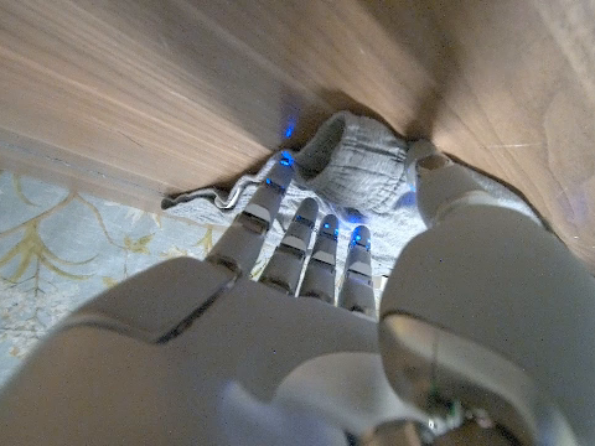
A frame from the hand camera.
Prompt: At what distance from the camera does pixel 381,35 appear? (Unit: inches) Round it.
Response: Depth: 3 in.

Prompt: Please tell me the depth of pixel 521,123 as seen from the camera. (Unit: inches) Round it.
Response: Around 4 in.

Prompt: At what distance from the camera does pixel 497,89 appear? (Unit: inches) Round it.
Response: 3 in from the camera.

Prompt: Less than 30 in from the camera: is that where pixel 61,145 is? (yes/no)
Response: Yes

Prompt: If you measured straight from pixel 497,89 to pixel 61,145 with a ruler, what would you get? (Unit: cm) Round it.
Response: About 37 cm.

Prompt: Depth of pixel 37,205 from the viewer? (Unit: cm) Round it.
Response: About 58 cm.

